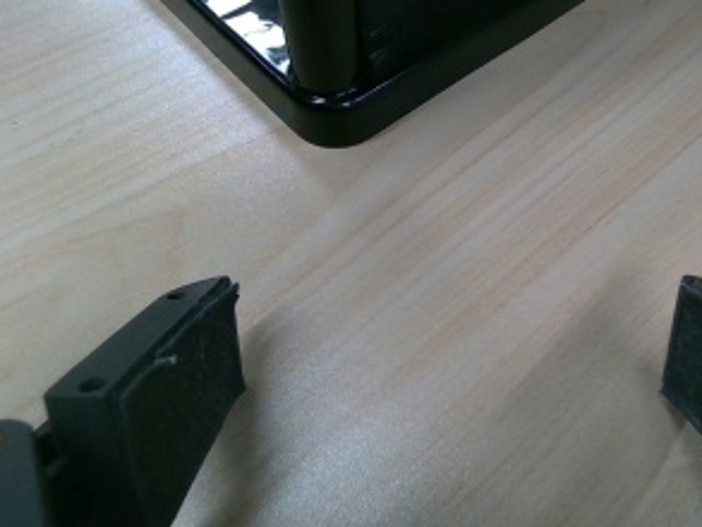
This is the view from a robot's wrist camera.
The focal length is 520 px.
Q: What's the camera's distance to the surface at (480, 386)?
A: 9.9 cm
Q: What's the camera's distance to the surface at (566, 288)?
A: 10.7 cm
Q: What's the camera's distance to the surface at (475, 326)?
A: 10.5 cm
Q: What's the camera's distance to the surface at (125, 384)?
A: 6.4 cm
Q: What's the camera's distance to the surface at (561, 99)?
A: 13.3 cm
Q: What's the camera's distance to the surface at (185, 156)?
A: 13.3 cm
